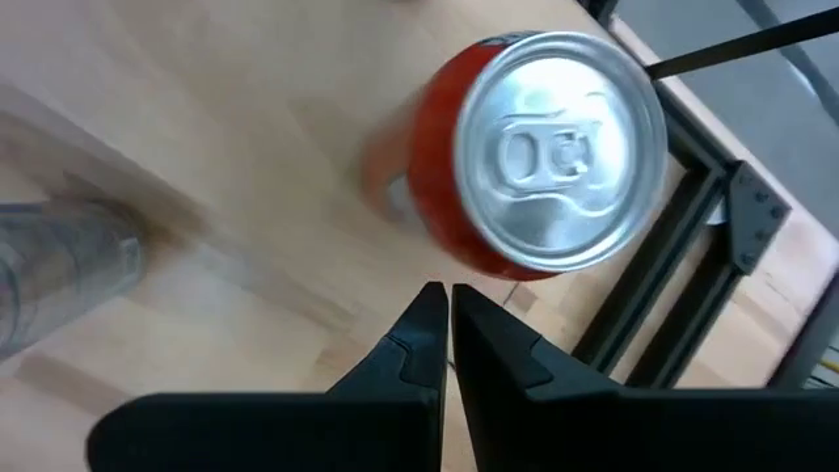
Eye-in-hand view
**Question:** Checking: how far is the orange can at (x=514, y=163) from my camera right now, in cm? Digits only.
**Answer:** 9.6

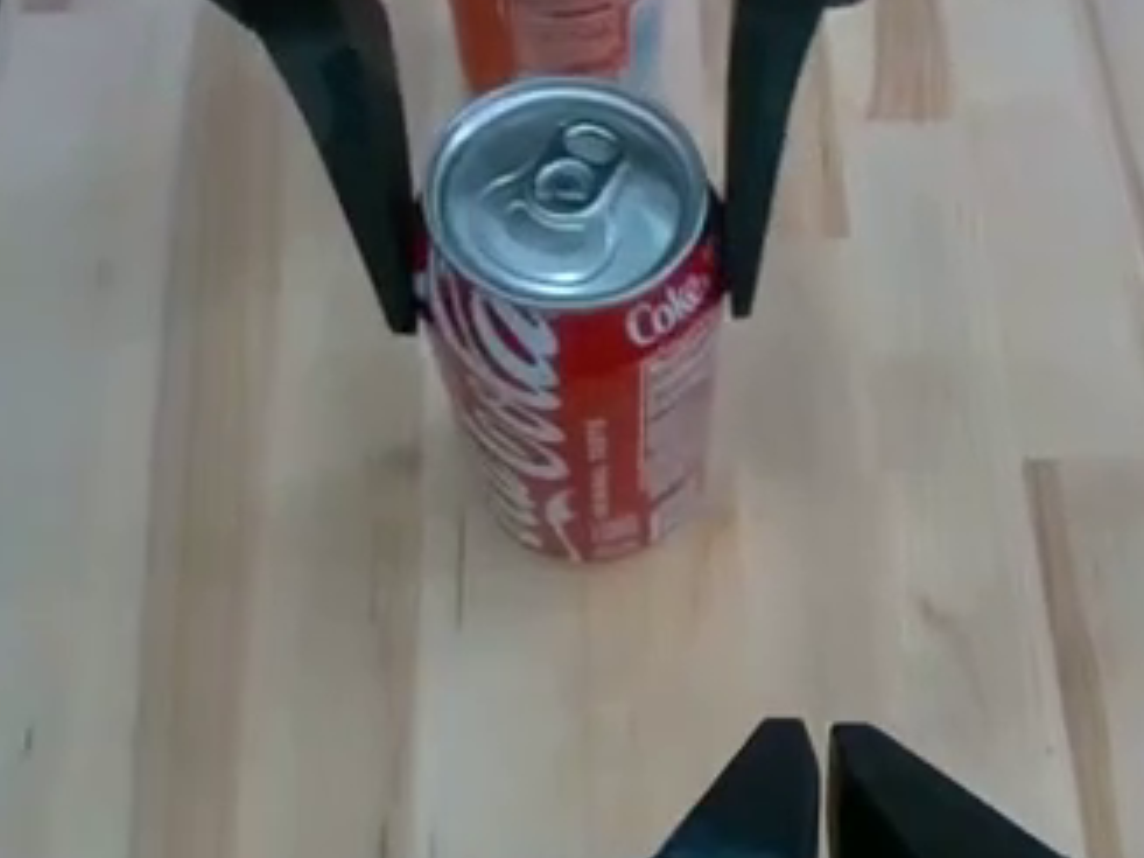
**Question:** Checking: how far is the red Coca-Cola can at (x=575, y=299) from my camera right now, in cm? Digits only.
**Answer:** 20.7

